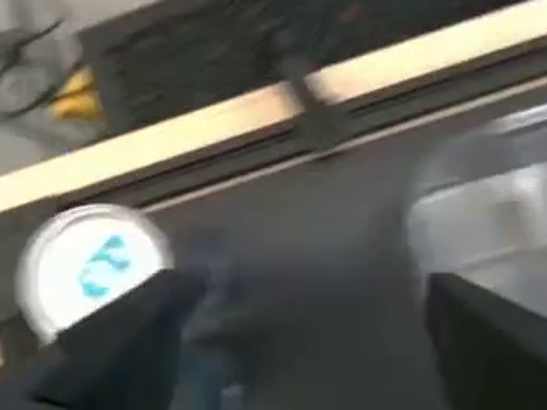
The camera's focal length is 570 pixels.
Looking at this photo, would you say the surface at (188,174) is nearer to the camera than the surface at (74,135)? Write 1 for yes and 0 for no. 1
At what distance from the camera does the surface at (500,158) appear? 32.9 cm
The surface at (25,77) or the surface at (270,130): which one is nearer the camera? The surface at (270,130)
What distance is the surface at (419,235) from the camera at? 32.9 cm
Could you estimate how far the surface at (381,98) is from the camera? 33.2 cm
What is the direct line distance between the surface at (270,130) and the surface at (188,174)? 5.5 cm
